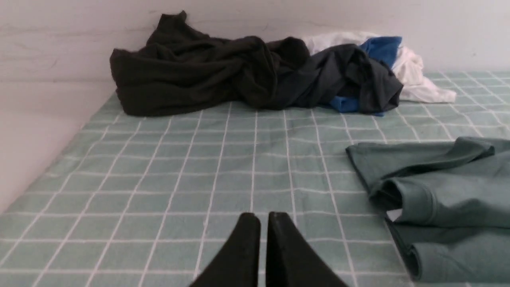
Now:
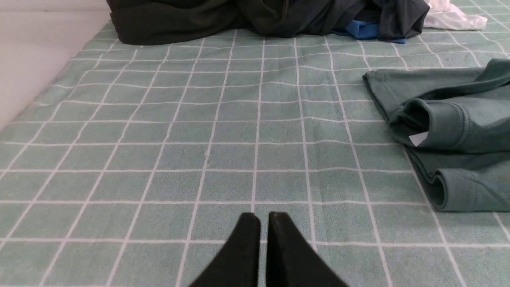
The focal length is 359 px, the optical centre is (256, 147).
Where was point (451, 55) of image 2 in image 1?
[425, 128]
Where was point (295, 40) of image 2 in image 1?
[284, 113]
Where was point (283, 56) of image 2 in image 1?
[273, 128]
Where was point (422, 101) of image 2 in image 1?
[396, 181]
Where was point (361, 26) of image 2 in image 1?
[343, 101]
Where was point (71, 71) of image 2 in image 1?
[79, 142]
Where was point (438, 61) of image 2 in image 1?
[413, 134]
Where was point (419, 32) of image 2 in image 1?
[396, 105]
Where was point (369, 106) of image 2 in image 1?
[352, 177]
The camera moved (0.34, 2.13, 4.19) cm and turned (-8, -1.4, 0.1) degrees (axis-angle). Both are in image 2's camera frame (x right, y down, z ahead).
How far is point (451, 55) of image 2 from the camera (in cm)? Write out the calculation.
Same point in image 1: (425, 128)
Lens distortion: small
Corrected for the turn = (425, 128) rotated by (8, 1.4, -0.1) degrees = (439, 76)
Disparity in y = 76 - 55 = 21 px
Pixels from centre = 76 - 147 = -71 px
Depth = (focal length · move down - pixels from centre · move ahead) / disparity = (359 · 2.13 - (-71) · 4.19) / 21 = (764.67 - (-297.49)) / 21 = 1062.16 / 21 = 50.6 cm
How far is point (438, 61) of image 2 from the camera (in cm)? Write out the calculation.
Same point in image 1: (413, 134)
Lens distortion: small
Corrected for the turn = (413, 134) rotated by (8, 1.4, -0.1) degrees = (426, 82)
Disparity in y = 82 - 61 = 21 px
Pixels from centre = 82 - 147 = -65 px
Depth = (focal length · move down - pixels from centre · move ahead) / disparity = (359 · 2.13 - (-65) · 4.19) / 21 = (764.67 - (-272.35)) / 21 = 1037.02 / 21 = 49.4 cm
